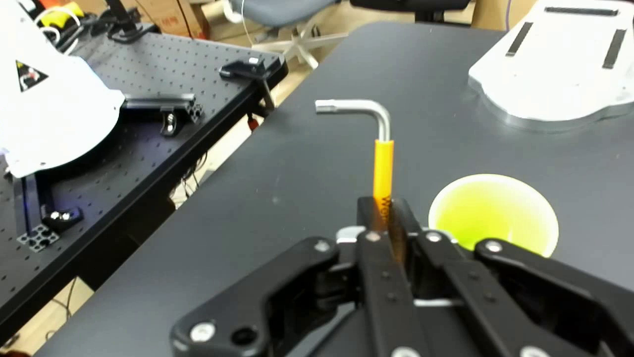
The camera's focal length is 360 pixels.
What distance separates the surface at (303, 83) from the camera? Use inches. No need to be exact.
24 inches.
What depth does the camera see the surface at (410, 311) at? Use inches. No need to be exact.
3 inches.
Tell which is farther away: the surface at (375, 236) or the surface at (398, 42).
The surface at (398, 42).
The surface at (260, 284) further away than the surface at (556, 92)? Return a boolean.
False
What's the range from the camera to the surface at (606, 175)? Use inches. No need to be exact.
15 inches.
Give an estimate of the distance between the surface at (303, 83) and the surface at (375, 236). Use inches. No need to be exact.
20 inches.
